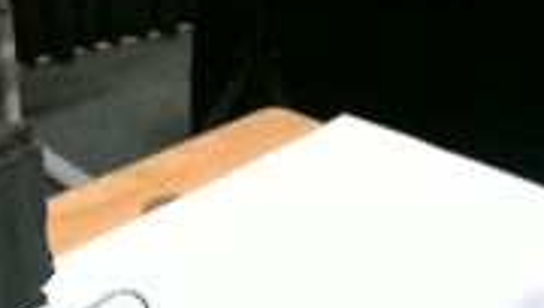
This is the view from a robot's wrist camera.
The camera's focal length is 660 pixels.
which is nearer, point 300,231 or point 128,70 -> point 300,231
Which is nearer to us in this shot, point 336,255 or point 530,191? -> point 336,255
For my depth test, please say which of point 485,10 and point 309,282 is the farther object. -> point 485,10
